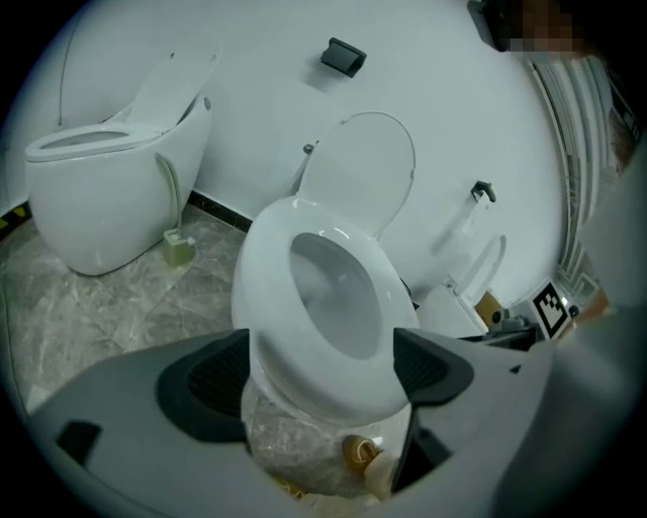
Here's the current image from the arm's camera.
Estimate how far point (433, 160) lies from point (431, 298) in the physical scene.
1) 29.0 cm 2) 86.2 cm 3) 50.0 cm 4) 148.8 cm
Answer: 2) 86.2 cm
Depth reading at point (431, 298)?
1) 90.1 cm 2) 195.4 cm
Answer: 1) 90.1 cm
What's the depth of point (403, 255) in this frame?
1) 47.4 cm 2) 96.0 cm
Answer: 2) 96.0 cm
